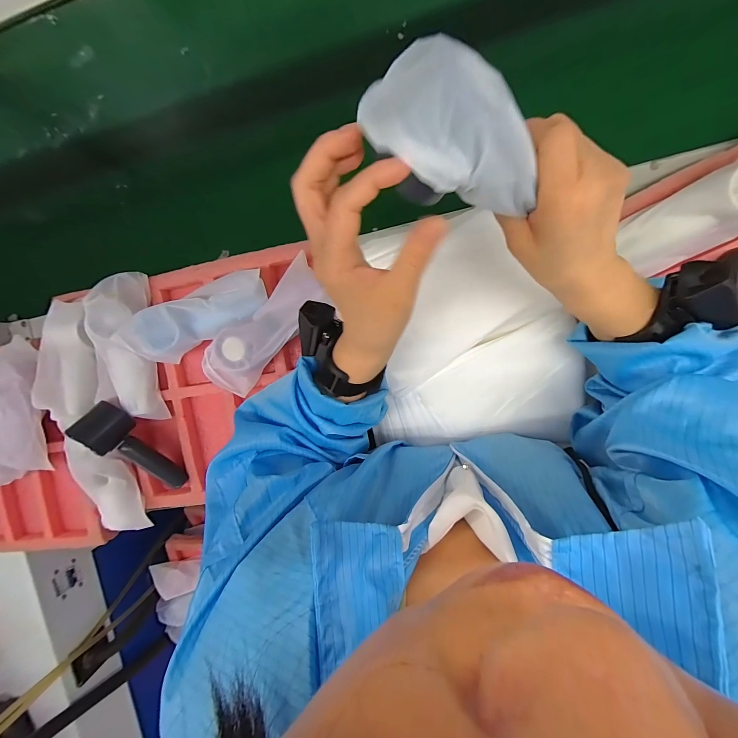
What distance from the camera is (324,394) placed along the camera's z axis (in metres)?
0.296

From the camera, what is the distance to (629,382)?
0.933 ft

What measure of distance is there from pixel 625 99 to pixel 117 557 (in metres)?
1.130

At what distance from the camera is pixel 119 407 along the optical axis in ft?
1.354

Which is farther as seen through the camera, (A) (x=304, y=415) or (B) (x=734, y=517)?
(A) (x=304, y=415)

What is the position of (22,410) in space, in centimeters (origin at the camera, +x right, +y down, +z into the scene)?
(-46.5, 5.5, 42.8)

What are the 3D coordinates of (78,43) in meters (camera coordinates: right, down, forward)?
(-0.387, -0.435, 0.425)

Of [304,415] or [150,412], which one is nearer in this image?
[304,415]

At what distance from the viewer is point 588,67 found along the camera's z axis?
46.6 cm

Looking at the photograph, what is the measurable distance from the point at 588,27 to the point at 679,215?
13.66 inches

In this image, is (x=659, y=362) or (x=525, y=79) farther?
(x=525, y=79)

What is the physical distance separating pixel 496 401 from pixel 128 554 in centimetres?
72.9

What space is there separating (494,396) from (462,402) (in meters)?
0.036

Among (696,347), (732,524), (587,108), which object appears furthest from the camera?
(587,108)

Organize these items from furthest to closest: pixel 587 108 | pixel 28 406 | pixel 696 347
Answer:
pixel 587 108 → pixel 28 406 → pixel 696 347

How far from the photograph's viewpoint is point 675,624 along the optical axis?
14.0 centimetres

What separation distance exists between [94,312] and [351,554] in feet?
1.386

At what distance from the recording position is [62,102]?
0.454 metres

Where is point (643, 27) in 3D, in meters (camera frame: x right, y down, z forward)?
(0.357, -0.445, 0.416)

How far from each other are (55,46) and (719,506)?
2.760ft

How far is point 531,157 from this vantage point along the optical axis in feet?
0.642

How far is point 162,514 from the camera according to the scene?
2.408ft

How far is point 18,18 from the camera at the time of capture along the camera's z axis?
0.429 meters
